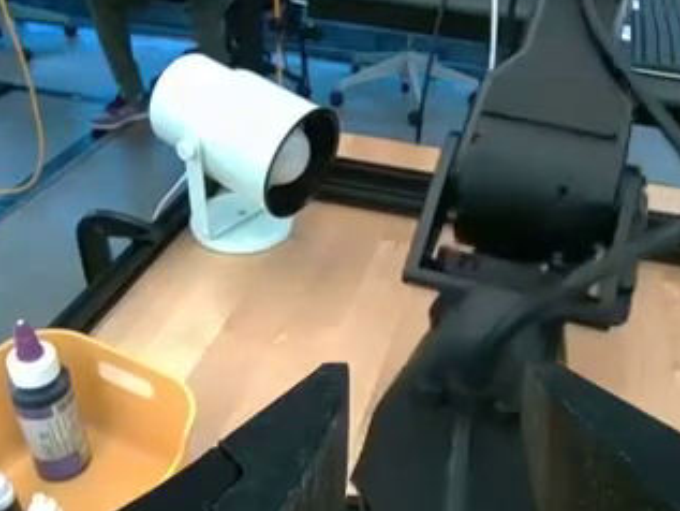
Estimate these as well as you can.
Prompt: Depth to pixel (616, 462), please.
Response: Close to 2.8 in.

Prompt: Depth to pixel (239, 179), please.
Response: Close to 25.1 in.

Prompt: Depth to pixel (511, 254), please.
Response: Close to 10.6 in.

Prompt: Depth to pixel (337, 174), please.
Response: Close to 32.4 in.

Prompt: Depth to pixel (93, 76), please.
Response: Close to 139.3 in.

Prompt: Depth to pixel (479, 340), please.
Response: Close to 8.7 in.

